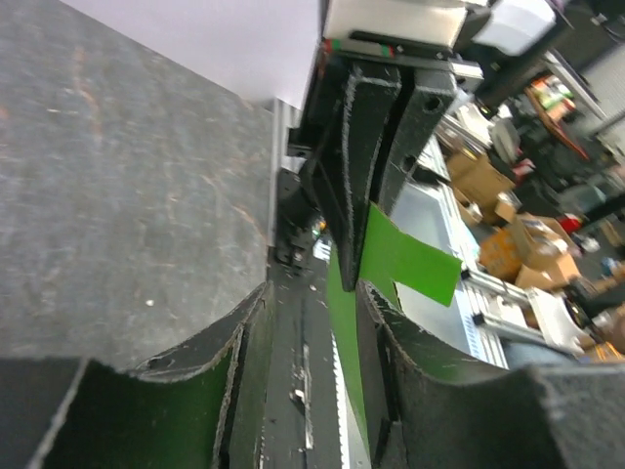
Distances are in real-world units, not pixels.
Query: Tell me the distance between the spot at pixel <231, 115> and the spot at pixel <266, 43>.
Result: 5.9 inches
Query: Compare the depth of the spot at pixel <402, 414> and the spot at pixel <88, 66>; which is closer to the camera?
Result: The spot at pixel <402, 414>
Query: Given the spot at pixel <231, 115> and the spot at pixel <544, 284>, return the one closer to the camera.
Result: The spot at pixel <231, 115>
